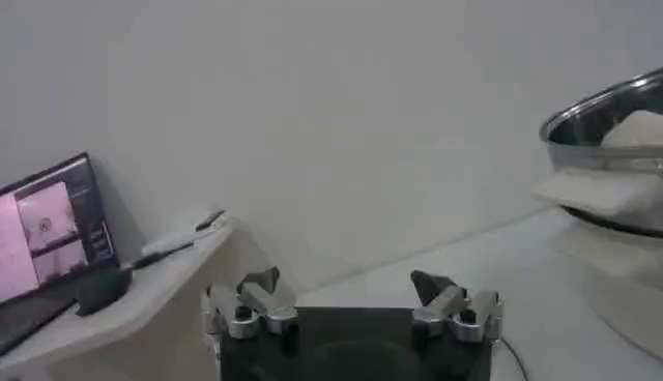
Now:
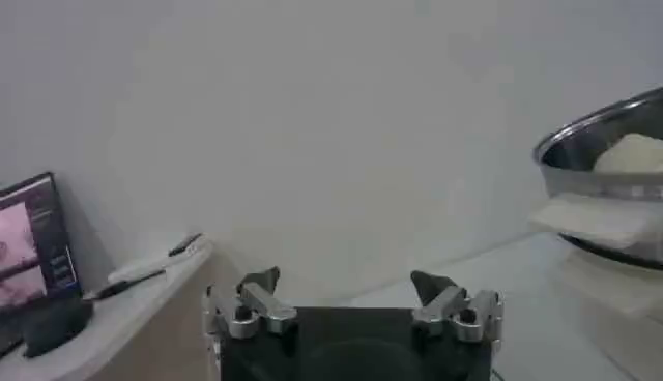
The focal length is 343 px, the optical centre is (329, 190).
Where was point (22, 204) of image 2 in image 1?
[62, 183]
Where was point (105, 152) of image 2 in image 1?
[134, 134]
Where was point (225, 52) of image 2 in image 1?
[245, 35]
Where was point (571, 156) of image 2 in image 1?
[578, 133]
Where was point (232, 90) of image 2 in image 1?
[252, 72]
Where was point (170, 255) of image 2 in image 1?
[197, 229]
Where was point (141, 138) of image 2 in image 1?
[167, 119]
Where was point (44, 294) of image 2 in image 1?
[85, 264]
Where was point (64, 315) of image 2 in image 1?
[108, 281]
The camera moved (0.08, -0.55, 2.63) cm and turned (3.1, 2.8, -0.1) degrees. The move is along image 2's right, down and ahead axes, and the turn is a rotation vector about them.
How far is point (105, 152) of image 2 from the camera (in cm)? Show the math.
Match in image 1: (134, 134)
Lens distortion: small
Without the rotation = (134, 134) rotated by (-3.1, -2.8, 0.1) degrees = (113, 151)
Parallax in x = 113 - 105 = 8 px, too small to triangulate
Depth by eye: about 64.8 cm
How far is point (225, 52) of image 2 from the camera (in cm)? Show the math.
Match in image 1: (245, 35)
Lens distortion: small
Without the rotation = (245, 35) rotated by (-3.1, -2.8, 0.1) degrees = (229, 55)
Parallax in x = 229 - 225 = 4 px, too small to triangulate
Depth by eye: about 59.7 cm
